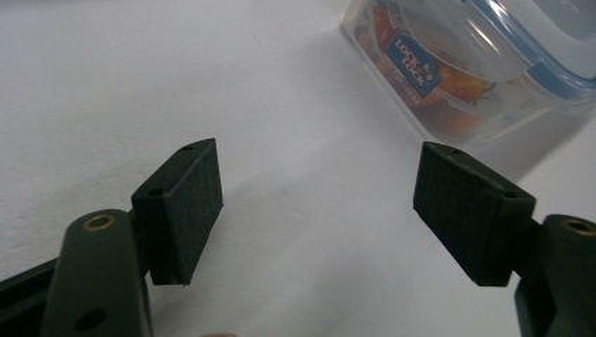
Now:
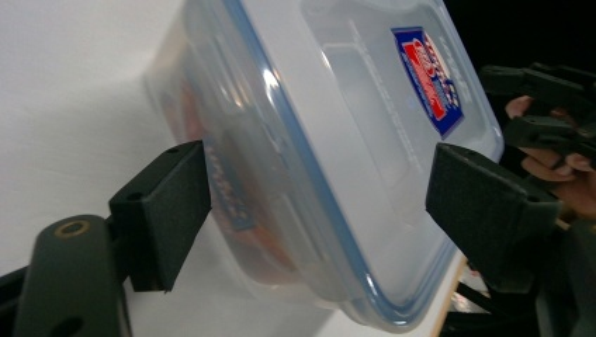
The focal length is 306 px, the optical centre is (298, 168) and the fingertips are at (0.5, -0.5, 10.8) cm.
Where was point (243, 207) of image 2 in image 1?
[429, 69]
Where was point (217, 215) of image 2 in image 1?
[405, 95]
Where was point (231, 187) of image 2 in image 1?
[417, 60]
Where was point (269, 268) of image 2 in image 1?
[454, 115]
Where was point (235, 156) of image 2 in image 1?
[423, 29]
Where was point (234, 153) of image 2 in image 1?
[422, 27]
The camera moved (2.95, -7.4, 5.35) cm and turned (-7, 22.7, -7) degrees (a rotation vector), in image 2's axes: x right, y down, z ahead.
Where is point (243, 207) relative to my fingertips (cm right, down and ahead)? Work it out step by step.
Match in image 1: (429, 69)
Lens distortion: small
With the camera's turn undone = (429, 69) rotated by (7, -22.7, 7) degrees = (316, 46)
Disparity in y = 46 - 207 = -161 px
Pixels from centre = 46 - 168 = -122 px
Depth = (focal length * move down - pixels from centre * move ahead) / disparity = (306 * (-7.4) - (-122) * 5.35) / (-161) = (-2264.4 - (-652.7)) / (-161) = -1611.7 / (-161) = 10.0 cm
Right of the camera = (x - centre x) * depth / focal length = (243 - 298) * 10.0 / 306 = -1.8 cm
Down from the camera = (y - centre y) * depth / focal length = (207 - 168) * 10.0 / 306 = 1.3 cm
Offset = (right, down, depth) - fingertips = (-1.8, 1.3, 10.0) - (0.5, -0.5, 10.8) = (-2.3, 1.8, -0.8) cm
Is that point where the fingertips would close? maybe
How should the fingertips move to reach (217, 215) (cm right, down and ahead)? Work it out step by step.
Match in image 1: (405, 95)
Lens distortion: small
With the camera's turn undone = (405, 95) rotated by (7, -22.7, 7) degrees = (291, 66)
Disparity in y = 66 - 215 = -149 px
Pixels from centre = 66 - 168 = -102 px
Depth = (focal length * move down - pixels from centre * move ahead) / disparity = (306 * (-7.4) - (-102) * 5.35) / (-149) = (-2264.4 - (-545.7)) / (-149) = -1718.7 / (-149) = 11.5 cm
Right of the camera = (x - centre x) * depth / focal length = (217 - 298) * 11.5 / 306 = -3.0 cm
Down from the camera = (y - centre y) * depth / focal length = (215 - 168) * 11.5 / 306 = 1.8 cm
Offset = (right, down, depth) - fingertips = (-3.0, 1.8, 11.5) - (0.5, -0.5, 10.8) = (-3.5, 2.3, 0.7) cm
Is that point where the fingertips would close? no
